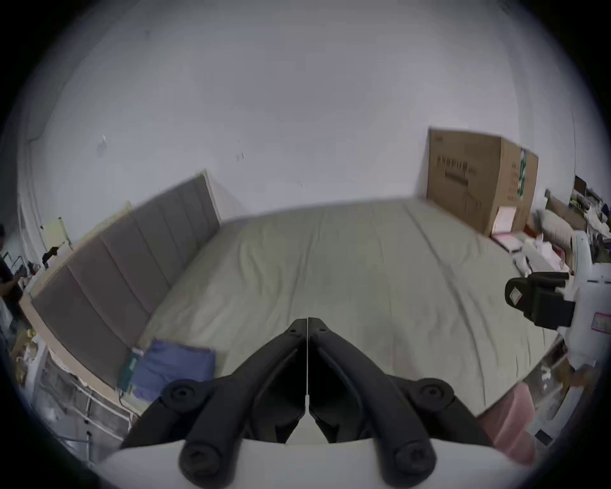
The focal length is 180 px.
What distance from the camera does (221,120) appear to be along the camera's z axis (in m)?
0.854

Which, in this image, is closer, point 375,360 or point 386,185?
point 375,360

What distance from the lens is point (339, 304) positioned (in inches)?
18.36

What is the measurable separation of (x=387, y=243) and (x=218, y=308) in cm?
65.3

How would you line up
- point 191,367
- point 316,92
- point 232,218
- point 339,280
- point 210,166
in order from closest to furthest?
point 191,367 < point 339,280 < point 316,92 < point 210,166 < point 232,218

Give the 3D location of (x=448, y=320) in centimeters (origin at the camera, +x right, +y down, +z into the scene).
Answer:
(36.8, 19.3, 34.6)

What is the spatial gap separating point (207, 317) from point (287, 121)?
1.042m

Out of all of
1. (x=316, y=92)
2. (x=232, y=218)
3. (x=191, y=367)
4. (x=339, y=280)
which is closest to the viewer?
(x=191, y=367)

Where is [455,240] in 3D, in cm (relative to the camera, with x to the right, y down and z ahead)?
(65.6, -2.1, 61.9)

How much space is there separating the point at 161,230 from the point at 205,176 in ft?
1.773

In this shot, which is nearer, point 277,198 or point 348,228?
point 348,228

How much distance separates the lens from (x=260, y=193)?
111.7 cm

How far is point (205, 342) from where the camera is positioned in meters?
0.397

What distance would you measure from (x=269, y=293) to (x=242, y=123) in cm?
97.2

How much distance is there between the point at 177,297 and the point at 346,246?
692 mm

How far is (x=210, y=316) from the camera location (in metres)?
0.475

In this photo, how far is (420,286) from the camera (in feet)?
1.524

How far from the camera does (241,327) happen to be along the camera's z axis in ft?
1.432

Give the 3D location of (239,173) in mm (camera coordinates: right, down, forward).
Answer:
(-418, -454, 1042)

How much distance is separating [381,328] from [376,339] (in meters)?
0.034

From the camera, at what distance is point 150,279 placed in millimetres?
510

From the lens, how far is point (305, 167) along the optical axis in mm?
1040

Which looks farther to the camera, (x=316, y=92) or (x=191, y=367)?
(x=316, y=92)
